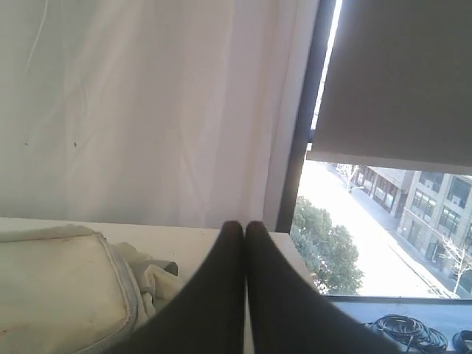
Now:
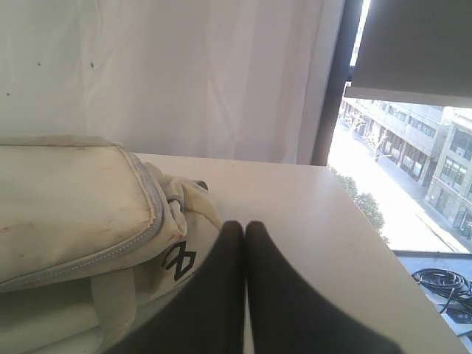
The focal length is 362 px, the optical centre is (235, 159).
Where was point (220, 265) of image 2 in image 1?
on the gripper
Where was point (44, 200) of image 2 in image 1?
[36, 300]
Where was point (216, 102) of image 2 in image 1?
[188, 175]
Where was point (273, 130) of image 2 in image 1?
[240, 198]
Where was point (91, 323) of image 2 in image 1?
out of view
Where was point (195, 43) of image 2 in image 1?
[171, 126]
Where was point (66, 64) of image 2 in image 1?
[52, 145]
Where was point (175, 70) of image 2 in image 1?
[152, 148]
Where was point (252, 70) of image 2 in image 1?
[221, 148]
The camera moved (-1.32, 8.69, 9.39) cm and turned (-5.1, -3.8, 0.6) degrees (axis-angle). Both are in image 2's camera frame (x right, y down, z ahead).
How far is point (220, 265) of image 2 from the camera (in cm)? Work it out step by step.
Same point in image 1: it moves with the camera, so can't triangulate
Depth by eye ≈ 8.8 cm
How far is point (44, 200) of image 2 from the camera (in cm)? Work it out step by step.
Same point in image 1: (36, 300)
Lens distortion: small
Corrected for the turn = (36, 300) rotated by (5.1, 3.8, -0.6) degrees = (73, 262)
Shift in y = 262 − 200 = 62 px
Pixels from centre = 262 − 159 = 103 px
Depth = (focal length × move down − pixels from centre × move ahead) / shift = (362 × 8.69 − 103 × 9.39) / 62 = (3145.78 − 967.17) / 62 = 2178.61 / 62 = 35.1 cm
